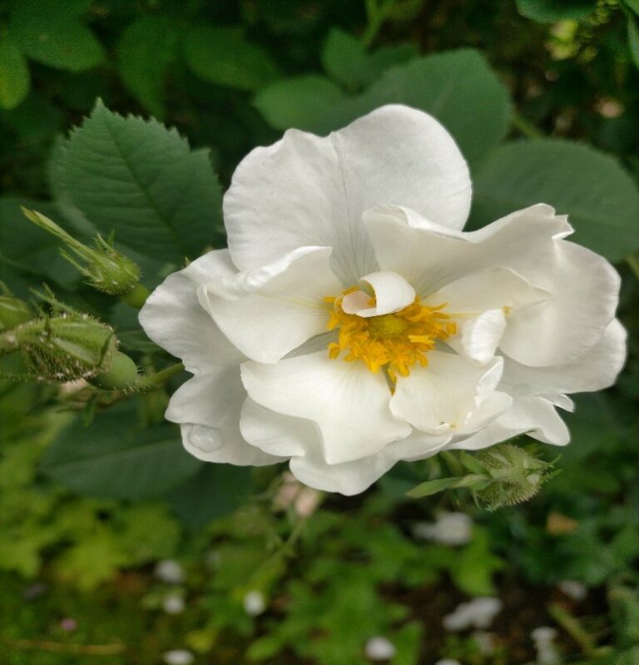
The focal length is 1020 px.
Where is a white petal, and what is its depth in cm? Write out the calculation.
Location: (514, 252)
Opposite edges: (364, 217), (611, 315)
Apparent size = sqrt((611 - 364)^2 + (315 - 217)^2) = 266 px
True size: about 4.0 cm
Distance = focal length * true size / apparent size = 1020 * 4.0 / 266 = 15.3 cm
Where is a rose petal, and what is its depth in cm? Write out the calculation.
Location: (344, 188)
Opposite edges: (225, 223), (460, 153)
Apparent size = sqrt((460 - 225)^2 + (223 - 153)^2) = 245 px
True size: about 3.6 cm
Distance = focal length * true size / apparent size = 1020 * 3.6 / 245 = 15.0 cm
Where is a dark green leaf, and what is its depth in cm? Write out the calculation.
Location: (140, 186)
Opposite edges: (70, 137), (213, 234)
Apparent size = sqrt((213 - 70)^2 + (234 - 137)^2) = 173 px
True size: about 2.9 cm
Distance = focal length * true size / apparent size = 1020 * 2.9 / 173 = 17.1 cm
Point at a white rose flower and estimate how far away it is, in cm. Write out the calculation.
Location: (379, 312)
Opposite edges: (143, 322), (616, 299)
Apparent size = sqrt((616 - 143)^2 + (322 - 299)^2) = 474 px
True size: about 7.1 cm
Distance = focal length * true size / apparent size = 1020 * 7.1 / 474 = 15.3 cm
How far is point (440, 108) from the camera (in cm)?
19.1
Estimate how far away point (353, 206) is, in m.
0.156
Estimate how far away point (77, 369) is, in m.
0.146
